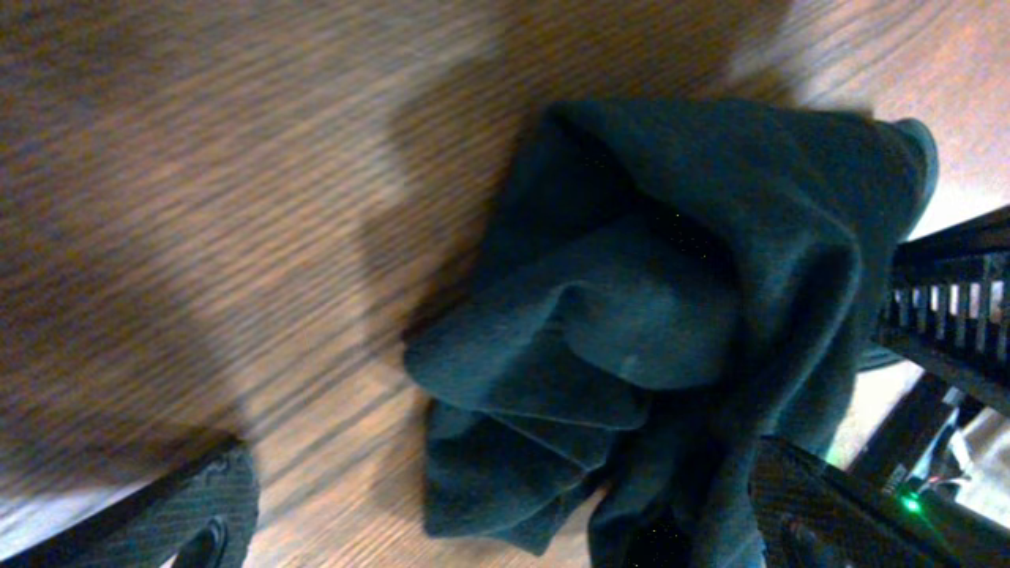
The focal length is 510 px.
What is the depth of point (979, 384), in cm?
15.5
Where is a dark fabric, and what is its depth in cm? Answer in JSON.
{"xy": [654, 336], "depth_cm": 10.8}
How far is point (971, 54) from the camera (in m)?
0.250
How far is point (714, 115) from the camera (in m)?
0.118
